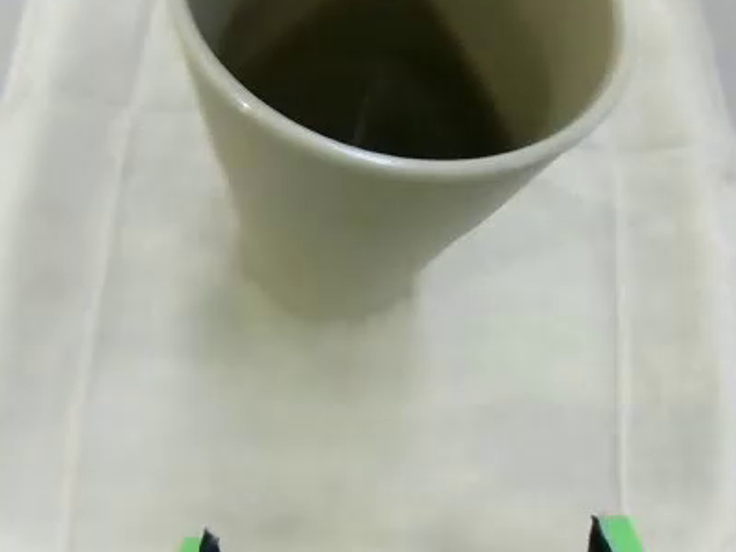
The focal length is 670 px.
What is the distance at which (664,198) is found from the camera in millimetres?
282

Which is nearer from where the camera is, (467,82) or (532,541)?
(467,82)

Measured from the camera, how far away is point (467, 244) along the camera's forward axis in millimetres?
275

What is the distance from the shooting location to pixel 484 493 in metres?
0.246

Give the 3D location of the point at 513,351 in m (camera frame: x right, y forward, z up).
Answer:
(0.059, 0.265, -0.030)

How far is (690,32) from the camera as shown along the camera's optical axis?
13.51 inches

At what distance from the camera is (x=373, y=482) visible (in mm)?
241

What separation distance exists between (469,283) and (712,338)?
0.109 meters

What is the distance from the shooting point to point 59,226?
9.71 inches

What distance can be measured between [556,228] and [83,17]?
0.756ft

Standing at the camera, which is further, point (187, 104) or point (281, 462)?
point (187, 104)

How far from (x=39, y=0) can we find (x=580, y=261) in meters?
0.282

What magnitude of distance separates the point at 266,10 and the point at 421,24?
1.61 inches

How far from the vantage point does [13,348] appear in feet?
0.762

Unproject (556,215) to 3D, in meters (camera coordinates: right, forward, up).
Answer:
(0.081, 0.282, 0.027)

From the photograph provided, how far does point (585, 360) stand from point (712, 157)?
144 mm

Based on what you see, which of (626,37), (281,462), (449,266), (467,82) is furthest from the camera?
(449,266)

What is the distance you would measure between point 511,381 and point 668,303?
79mm

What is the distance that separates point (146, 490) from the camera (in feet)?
0.742

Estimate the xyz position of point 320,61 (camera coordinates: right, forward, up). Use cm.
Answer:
(-1.4, 18.4, 6.1)

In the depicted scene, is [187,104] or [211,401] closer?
[211,401]

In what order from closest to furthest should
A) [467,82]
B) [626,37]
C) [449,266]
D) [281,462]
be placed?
[626,37] < [467,82] < [281,462] < [449,266]

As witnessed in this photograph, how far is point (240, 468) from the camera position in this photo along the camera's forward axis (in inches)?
9.27
